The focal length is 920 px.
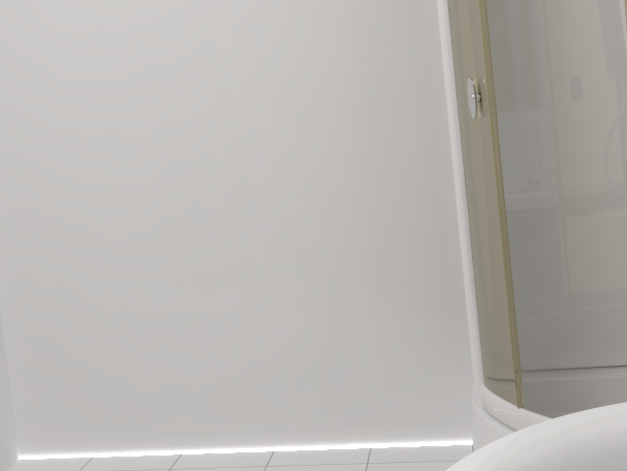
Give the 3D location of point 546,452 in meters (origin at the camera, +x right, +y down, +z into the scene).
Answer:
(0.30, 0.28, 1.24)

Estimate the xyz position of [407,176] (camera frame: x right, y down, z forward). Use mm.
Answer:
(304, -194, 3001)

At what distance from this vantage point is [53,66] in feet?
10.2

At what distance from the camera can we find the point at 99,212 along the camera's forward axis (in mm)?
3168

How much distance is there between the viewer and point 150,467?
313 cm

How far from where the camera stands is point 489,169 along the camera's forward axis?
7.95 ft

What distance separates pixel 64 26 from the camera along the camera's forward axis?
309 cm

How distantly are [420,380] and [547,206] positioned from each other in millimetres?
704

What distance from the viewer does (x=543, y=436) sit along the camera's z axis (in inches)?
49.8

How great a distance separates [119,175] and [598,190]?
157 centimetres

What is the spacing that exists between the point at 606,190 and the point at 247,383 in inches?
52.5

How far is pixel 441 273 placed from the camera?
3.03 m

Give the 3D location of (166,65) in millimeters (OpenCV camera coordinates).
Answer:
(-498, -577, 3065)

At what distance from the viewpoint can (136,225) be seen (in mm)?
3155

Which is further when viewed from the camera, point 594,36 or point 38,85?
point 38,85

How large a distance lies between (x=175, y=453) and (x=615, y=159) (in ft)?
5.82

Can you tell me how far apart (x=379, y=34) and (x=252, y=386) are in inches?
49.7

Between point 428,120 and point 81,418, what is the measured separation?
1.62 metres

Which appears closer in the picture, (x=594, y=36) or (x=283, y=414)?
(x=594, y=36)

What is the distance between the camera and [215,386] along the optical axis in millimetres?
3193

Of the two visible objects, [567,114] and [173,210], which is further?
[173,210]
